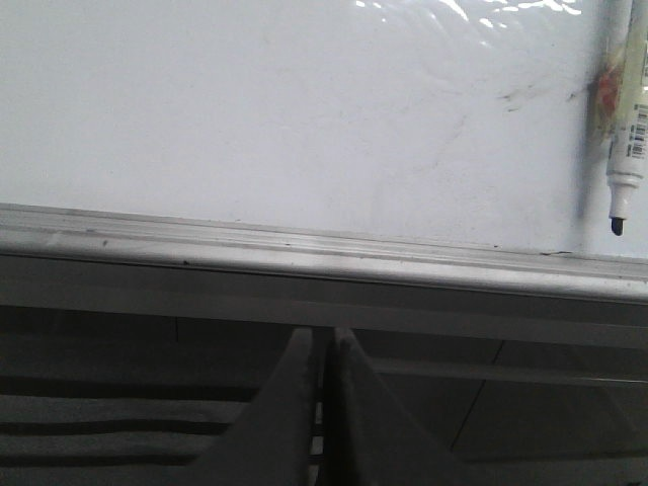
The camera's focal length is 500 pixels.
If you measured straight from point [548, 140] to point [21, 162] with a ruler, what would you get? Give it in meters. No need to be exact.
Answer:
0.24 m
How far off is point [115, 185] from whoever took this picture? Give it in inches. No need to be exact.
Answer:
8 in
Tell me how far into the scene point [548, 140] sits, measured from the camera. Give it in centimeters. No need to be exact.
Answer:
24 cm
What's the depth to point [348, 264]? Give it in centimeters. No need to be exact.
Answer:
22 cm
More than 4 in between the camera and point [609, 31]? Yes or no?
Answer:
yes
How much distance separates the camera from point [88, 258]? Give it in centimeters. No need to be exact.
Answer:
21 cm
